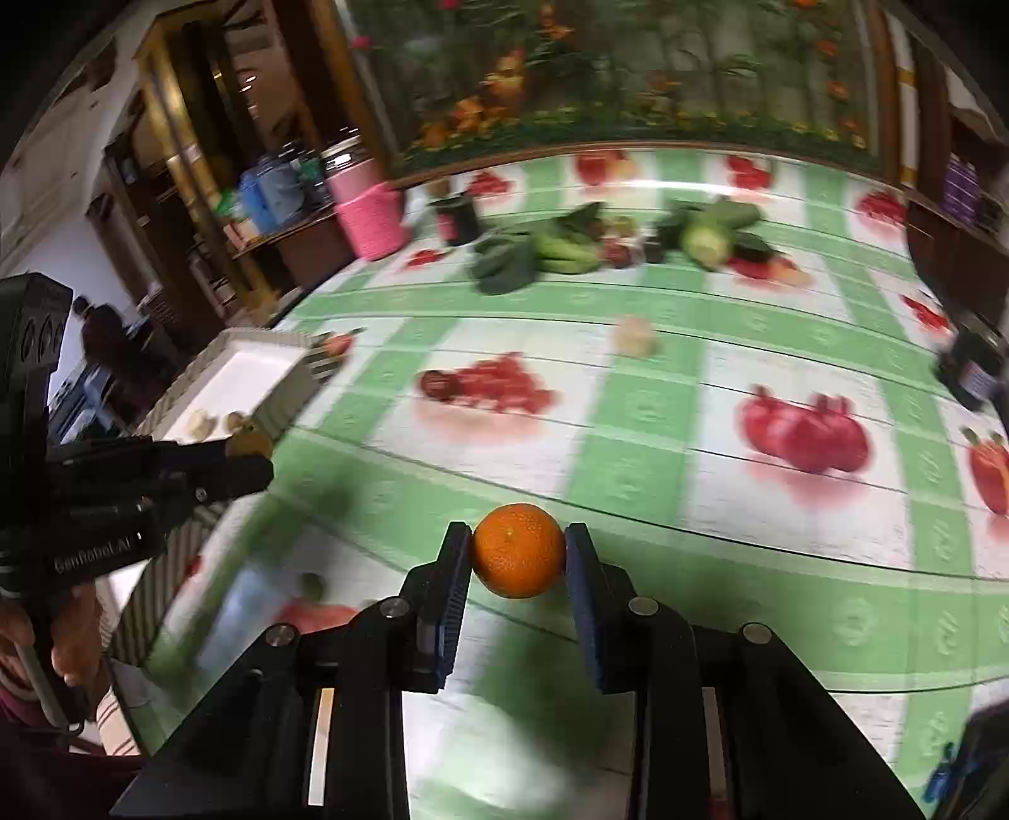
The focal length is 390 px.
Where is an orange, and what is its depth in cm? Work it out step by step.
Location: (518, 550)
Edges: (518, 503), (518, 598)
Size in pixels = 598 - 503 = 95 px
True size ≈ 2.9 cm
Depth = focal length × true size / size in pixels = 390 × 2.9 / 95 = 11.9 cm
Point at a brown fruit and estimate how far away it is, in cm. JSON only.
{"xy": [248, 443], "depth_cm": 15.1}
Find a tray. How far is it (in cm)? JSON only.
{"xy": [252, 373], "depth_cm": 34.7}
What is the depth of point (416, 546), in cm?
18.3
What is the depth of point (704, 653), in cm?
6.3
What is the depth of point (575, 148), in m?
0.93
